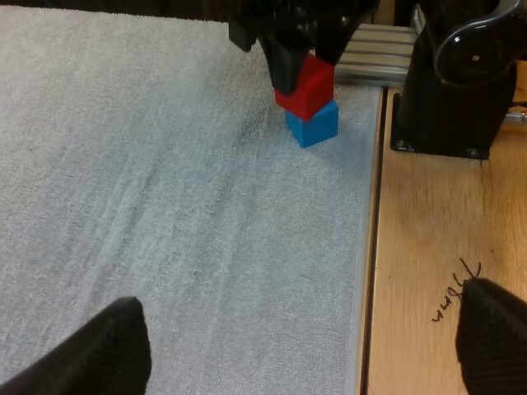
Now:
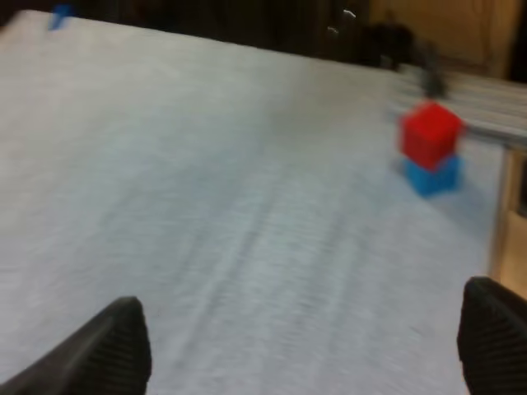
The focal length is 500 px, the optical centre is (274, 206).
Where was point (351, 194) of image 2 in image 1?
[232, 153]
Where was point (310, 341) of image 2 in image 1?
[204, 307]
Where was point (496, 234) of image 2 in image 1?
[374, 171]
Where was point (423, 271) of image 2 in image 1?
[309, 218]
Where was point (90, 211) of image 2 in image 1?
out of view
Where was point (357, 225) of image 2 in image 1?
[242, 184]
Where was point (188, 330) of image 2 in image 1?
[76, 321]
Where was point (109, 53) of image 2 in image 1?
out of view
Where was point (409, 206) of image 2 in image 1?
[291, 157]
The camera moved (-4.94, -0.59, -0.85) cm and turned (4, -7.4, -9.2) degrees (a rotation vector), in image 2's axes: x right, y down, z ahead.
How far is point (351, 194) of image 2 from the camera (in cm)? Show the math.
Match in image 1: (232, 153)
Lens distortion: small
With the camera's turn undone = (232, 153) rotated by (-4, 7.4, 9.2) degrees = (303, 187)
Shift in x = 303 - 351 = -48 px
Pixels from centre = 303 - 274 = 29 px
Depth = (focal length · move right - pixels from centre · move ahead) / shift = (500 · (-4.94) - 29 · (-0.85)) / (-48) = (-2470 - (-24.65)) / (-48) = -2445.35 / (-48) = 50.9 cm
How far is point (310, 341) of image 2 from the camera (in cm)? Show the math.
Match in image 1: (204, 307)
Lens distortion: small
With the camera's turn undone = (204, 307) rotated by (-4, 7.4, 9.2) degrees = (250, 335)
Shift in x = 250 - 310 = -60 px
Pixels from centre = 250 - 274 = -24 px
Depth = (focal length · move right - pixels from centre · move ahead) / shift = (500 · (-4.94) - (-24) · (-0.85)) / (-60) = (-2470 - 20.4) / (-60) = -2490.4 / (-60) = 41.5 cm
